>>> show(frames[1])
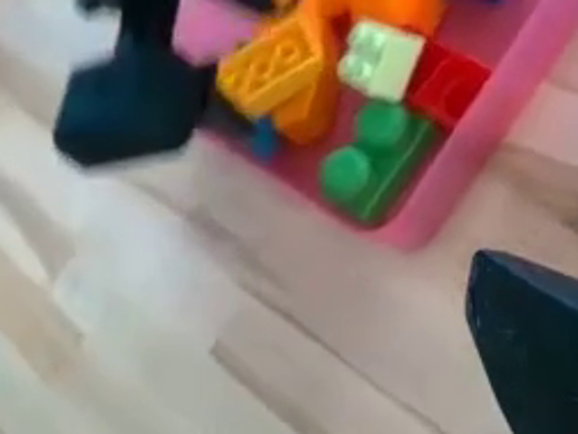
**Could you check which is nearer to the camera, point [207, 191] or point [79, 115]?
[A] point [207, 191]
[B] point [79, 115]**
B

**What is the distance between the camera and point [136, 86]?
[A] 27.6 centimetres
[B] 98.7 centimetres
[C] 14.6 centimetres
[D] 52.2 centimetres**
A

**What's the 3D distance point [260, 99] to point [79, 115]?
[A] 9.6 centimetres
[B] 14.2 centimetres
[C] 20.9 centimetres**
B

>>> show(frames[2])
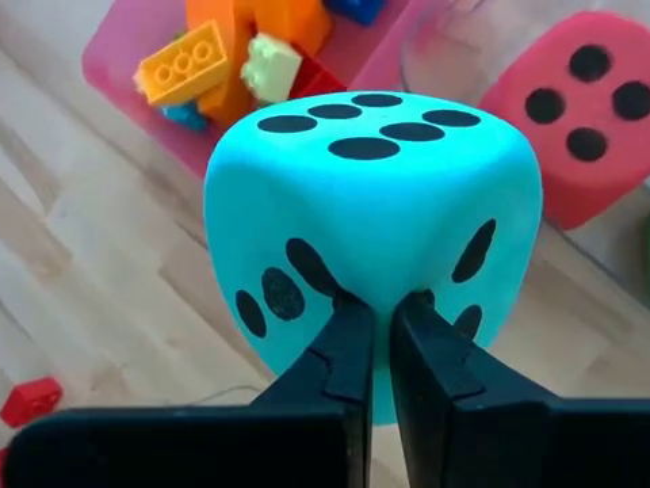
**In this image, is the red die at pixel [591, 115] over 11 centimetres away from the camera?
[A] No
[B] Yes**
B

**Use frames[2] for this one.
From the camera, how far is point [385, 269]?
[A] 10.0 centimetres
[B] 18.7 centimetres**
A

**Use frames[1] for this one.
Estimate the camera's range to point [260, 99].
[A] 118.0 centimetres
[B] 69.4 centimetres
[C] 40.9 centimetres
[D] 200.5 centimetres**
C

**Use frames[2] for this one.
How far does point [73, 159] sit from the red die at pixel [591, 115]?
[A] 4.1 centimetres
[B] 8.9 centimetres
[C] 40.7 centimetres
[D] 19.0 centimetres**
C

